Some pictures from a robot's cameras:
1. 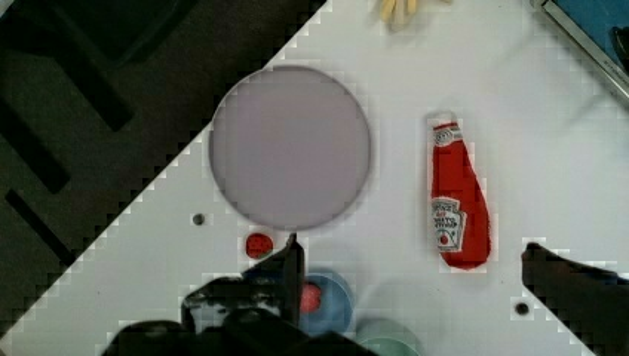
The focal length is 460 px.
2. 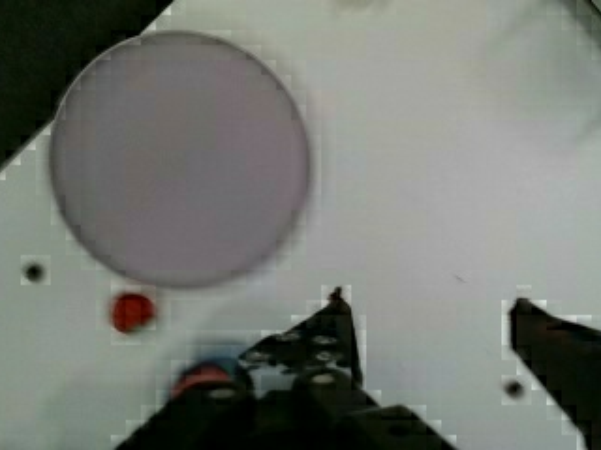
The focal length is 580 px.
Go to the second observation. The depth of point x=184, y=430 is 9cm.
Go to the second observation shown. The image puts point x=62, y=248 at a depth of 52cm.
